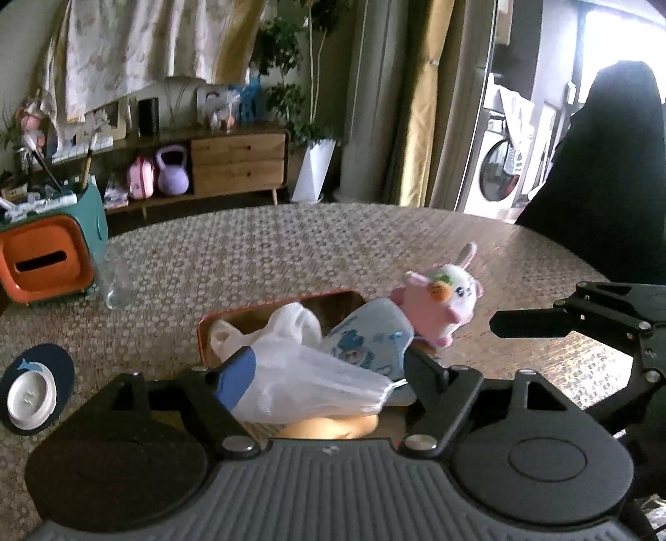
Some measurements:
point 268,325 range from camera = 277 mm.
point 137,47 distance from lens = 1014 mm.
dist point 130,293 to point 509,231 = 834 mm.
distance camera to point 509,231 = 711 mm.
point 83,259 or point 312,464 in front = Point 312,464.
